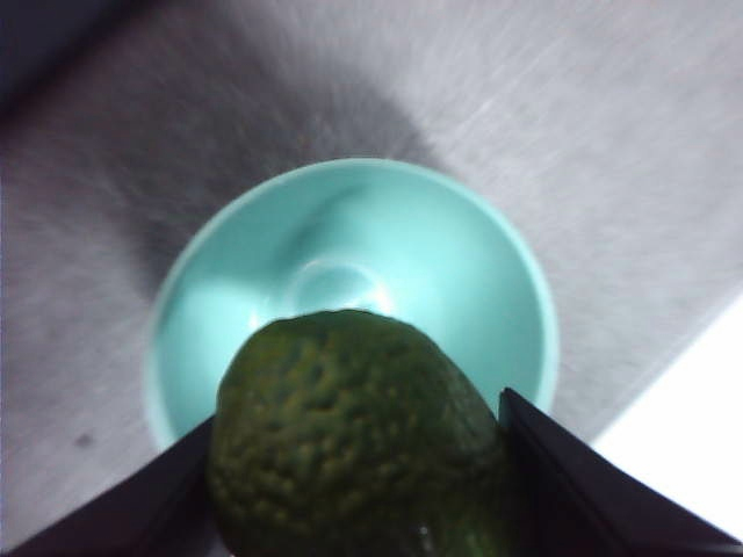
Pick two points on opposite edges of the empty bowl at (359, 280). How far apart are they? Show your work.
True size ≈ 11.8 cm
Edge pixels: (156, 314), (543, 275)
Size in pixels = √((543 - 156)² + (314 - 275)²) = 389 px
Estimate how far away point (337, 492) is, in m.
0.07
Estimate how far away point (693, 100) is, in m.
0.23
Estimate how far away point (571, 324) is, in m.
0.24
